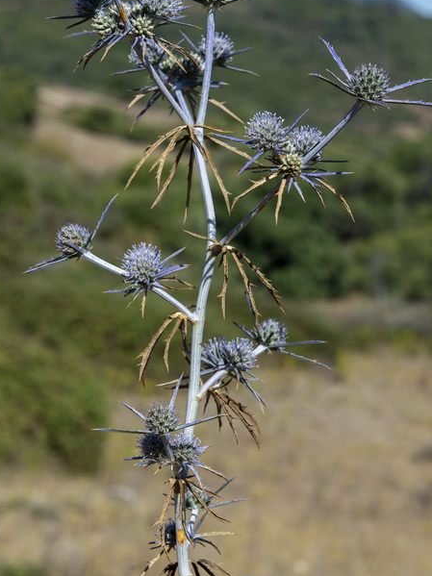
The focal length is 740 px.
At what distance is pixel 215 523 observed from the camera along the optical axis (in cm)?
1299

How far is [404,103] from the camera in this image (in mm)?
1605

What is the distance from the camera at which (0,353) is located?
18522 millimetres

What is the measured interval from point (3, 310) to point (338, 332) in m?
13.9

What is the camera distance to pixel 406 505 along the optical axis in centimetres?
1826

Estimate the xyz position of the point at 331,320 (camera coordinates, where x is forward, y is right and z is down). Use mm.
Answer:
(32509, 5093, 1438)

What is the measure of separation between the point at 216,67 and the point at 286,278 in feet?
114

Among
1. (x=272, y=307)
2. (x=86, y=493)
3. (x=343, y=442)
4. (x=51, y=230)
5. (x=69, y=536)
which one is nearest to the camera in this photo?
(x=69, y=536)

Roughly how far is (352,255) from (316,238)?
7.78 meters

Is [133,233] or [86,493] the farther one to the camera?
[133,233]

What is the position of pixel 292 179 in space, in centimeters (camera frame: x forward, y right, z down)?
(167, 18, -25)

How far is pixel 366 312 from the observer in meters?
34.7

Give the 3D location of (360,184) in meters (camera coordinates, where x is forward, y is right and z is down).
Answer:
(49.20, 9.70, -6.99)

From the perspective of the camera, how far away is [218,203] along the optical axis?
29.6 m

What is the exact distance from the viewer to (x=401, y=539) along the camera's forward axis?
51.0 feet

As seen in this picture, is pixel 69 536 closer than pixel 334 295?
Yes

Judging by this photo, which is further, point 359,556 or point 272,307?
point 272,307

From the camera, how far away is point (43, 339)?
2431 centimetres

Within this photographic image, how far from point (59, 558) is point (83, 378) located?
7791 millimetres

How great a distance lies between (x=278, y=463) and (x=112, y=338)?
8.38 meters

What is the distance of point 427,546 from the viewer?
15.3m

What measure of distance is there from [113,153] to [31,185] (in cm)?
2478

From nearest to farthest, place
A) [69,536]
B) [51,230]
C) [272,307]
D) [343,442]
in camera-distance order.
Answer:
[69,536]
[343,442]
[272,307]
[51,230]
